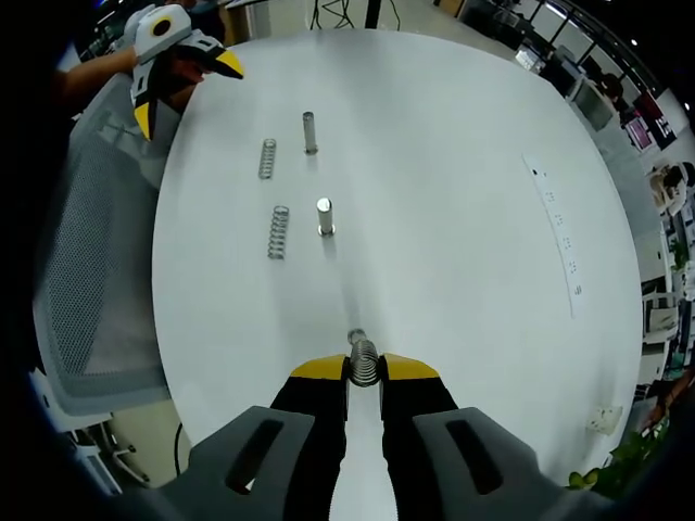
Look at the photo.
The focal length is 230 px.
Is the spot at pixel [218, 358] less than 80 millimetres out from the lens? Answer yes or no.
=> no
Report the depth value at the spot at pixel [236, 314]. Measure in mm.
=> 198 millimetres
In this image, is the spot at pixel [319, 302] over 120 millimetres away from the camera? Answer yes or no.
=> yes
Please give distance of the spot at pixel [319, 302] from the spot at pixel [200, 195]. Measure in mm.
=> 192 millimetres
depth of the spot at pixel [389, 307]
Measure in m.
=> 0.214 metres
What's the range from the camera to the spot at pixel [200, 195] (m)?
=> 0.223 metres
